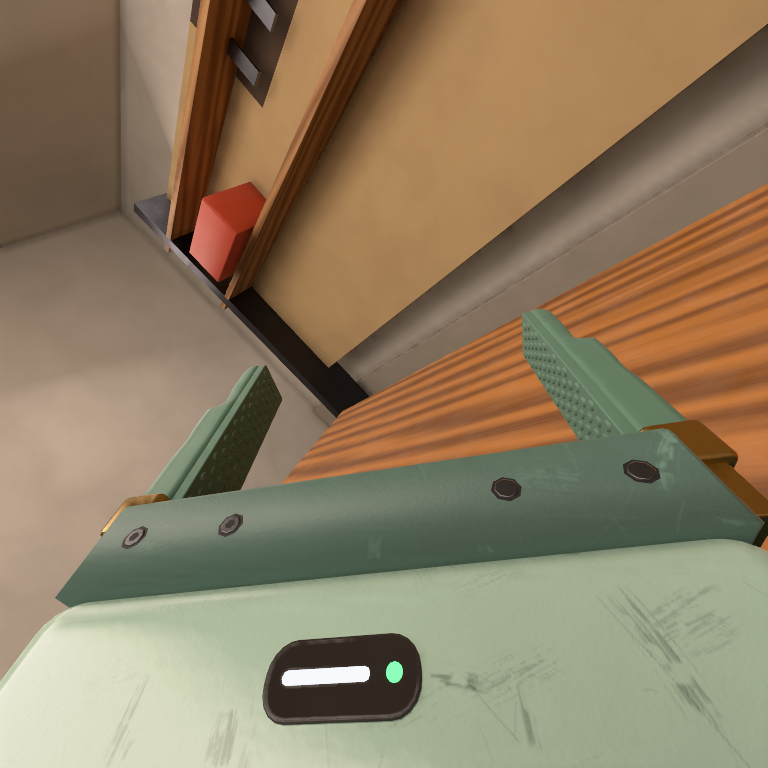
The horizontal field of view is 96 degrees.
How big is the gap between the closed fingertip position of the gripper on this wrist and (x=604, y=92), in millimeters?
1099

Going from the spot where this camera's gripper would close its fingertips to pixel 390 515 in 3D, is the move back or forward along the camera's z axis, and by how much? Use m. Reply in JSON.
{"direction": "back", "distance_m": 0.094}

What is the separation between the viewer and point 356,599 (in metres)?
0.048

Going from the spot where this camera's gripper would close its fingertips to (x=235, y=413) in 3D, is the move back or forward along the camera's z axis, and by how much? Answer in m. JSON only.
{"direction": "back", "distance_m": 0.027}

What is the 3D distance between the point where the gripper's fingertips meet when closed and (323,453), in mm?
859

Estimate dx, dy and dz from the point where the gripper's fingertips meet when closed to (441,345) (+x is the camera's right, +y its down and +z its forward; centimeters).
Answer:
(27.7, -17.7, 153.2)

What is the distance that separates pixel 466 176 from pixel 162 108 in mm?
1624

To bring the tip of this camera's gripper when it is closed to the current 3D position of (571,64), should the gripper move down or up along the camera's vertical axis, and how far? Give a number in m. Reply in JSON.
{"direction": "up", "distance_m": 0.755}

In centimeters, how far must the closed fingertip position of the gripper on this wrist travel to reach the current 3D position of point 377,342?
182.5

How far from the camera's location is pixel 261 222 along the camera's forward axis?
139.6 cm

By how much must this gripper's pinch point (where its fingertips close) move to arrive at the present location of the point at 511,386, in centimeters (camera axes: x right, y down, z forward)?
(17.8, 1.4, 33.9)

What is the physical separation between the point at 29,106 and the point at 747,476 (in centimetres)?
254.0

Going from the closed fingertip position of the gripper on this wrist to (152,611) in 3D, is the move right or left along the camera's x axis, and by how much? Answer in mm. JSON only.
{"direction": "left", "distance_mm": 39}

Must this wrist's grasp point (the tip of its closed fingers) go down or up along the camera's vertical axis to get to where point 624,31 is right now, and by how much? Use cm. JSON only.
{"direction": "up", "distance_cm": 76.3}

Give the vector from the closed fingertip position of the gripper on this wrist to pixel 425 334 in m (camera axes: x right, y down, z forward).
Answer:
(0.208, -0.241, 1.603)

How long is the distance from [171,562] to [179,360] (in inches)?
102.85

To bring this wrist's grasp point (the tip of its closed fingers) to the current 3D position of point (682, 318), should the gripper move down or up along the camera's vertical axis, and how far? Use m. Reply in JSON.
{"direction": "up", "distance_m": 0.055}

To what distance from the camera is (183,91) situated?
139.4 cm

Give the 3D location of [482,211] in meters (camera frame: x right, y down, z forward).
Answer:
(0.321, -0.563, 1.125)

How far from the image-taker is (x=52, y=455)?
1.802 meters
